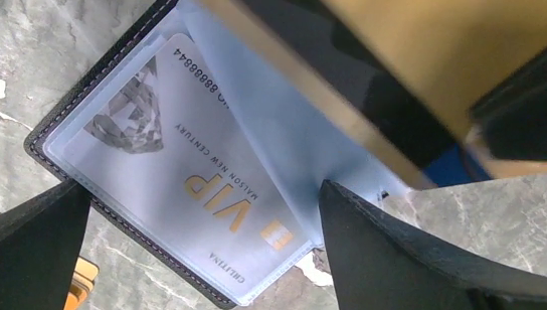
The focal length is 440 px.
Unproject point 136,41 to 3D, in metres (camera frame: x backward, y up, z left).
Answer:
(-0.125, 0.034, 0.041)

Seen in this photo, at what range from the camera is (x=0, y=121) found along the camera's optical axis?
0.462 ft

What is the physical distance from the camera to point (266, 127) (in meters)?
0.138

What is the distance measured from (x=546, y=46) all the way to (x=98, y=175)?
0.404ft

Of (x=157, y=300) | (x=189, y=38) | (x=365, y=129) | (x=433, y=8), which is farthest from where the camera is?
(x=157, y=300)

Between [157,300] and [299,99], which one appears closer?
[299,99]

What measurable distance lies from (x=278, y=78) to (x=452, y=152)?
57mm

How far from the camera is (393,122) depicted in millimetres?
85

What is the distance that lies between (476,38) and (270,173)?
8.9 cm

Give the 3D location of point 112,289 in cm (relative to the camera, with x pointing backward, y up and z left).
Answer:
(-17.8, -5.7, 6.8)

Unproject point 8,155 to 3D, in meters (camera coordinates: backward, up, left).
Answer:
(-0.147, 0.000, 0.096)

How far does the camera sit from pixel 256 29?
7.0 cm

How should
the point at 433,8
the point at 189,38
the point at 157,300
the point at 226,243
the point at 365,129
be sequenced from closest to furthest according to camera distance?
the point at 433,8
the point at 365,129
the point at 189,38
the point at 226,243
the point at 157,300

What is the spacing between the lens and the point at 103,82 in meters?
0.127

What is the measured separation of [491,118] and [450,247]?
0.033 m

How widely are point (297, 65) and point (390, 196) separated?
0.103 metres

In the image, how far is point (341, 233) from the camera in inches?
5.04

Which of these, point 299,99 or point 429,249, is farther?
point 299,99

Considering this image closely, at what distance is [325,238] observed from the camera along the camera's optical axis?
146mm

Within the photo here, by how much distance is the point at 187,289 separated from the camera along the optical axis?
18.1 cm

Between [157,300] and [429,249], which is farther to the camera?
[157,300]

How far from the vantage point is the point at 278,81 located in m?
0.131

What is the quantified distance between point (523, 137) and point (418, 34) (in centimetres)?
2.5
